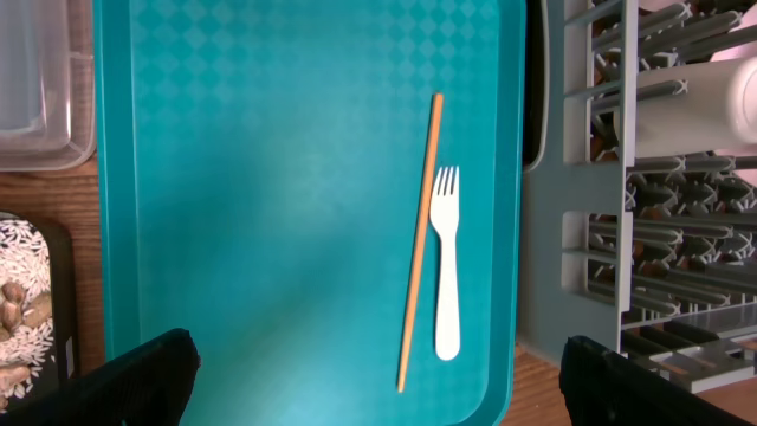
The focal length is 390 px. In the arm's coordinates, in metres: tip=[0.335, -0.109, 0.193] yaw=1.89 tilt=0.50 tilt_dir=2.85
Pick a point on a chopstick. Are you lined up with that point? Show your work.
Chopstick: at (438, 102)
Going straight down, the gripper lands at: (296, 245)
Gap right in the image ≈ 0.108 m
Gap up in the image ≈ 0.112 m
Image right, in the arm's axes = (cos(yaw), sin(yaw)) = (cos(1.89), sin(1.89)) = (-0.314, 0.949)
Image up, in the arm's axes = (-sin(yaw), cos(yaw)) = (-0.949, -0.314)
Move = gap right × image right + gap up × image up = 0.108 × (-0.314, 0.949) + 0.112 × (-0.949, -0.314) = (-0.140, 0.067) m
Goal = tip + move = (0.335, -0.109) + (-0.140, 0.067) = (0.195, -0.042) m
Length of the move = √((-0.140)² + 0.067²) = 0.155 m
Lined up (within 0.02 m)? 0.155 ≥ 0.02, so no
